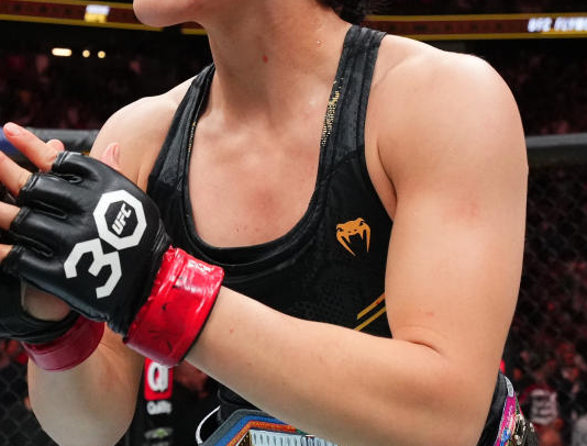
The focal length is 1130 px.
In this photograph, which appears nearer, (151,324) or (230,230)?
(151,324)

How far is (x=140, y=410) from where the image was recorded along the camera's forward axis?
3.22 m

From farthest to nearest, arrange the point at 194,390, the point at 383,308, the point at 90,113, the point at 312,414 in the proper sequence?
the point at 90,113 → the point at 194,390 → the point at 383,308 → the point at 312,414

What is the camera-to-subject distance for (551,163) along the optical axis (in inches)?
124

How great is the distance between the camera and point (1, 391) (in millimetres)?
4105

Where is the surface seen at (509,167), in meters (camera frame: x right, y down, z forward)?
(0.20, -0.05, 1.10)

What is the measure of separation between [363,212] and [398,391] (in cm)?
27

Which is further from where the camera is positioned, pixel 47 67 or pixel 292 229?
pixel 47 67

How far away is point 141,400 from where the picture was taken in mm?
3196

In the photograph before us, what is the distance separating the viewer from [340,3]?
139 cm

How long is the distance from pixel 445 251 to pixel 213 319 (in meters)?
0.22

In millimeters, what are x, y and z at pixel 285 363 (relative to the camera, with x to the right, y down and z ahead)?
(-7, 116, 941)

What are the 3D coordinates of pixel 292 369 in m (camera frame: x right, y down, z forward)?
(0.00, 0.12, 0.94)

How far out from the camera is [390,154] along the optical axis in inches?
45.3

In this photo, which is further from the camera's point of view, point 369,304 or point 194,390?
point 194,390

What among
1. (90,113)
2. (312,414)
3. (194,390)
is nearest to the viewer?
(312,414)

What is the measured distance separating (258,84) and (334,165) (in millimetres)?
181

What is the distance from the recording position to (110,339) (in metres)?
1.29

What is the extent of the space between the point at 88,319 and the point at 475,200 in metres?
0.39

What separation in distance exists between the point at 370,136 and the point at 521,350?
3.61 m

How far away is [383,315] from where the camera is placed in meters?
1.18

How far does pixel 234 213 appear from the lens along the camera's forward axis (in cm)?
125

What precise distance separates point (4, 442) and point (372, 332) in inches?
115
